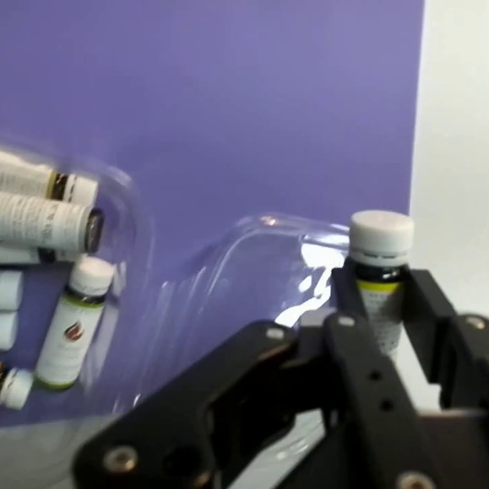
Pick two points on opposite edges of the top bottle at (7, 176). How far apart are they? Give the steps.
Actual span ~ 2.0 cm
Opposite edges: (4, 191), (12, 153)
Span in the image = sqrt((12 - 4)**2 + (191 - 153)**2) = 39 px
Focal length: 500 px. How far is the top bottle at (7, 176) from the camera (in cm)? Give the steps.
Distance from the camera = focal length * actual span / span in the image = 500 * 2.0 / 39 = 25.6 cm
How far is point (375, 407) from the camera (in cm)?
8.9
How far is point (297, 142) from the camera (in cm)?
29.3
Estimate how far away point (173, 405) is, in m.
0.09
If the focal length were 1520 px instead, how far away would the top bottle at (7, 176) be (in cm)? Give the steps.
Distance from the camera = focal length * actual span / span in the image = 1520 * 2.0 / 39 = 77.9 cm
